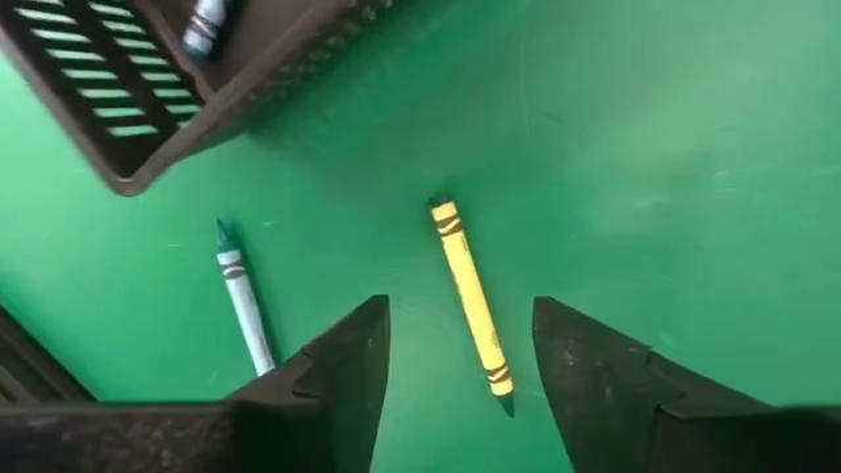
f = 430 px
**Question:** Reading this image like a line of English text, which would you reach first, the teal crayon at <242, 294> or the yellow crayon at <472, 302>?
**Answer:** The teal crayon.

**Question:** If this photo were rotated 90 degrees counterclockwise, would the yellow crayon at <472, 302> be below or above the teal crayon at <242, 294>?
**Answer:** Above.

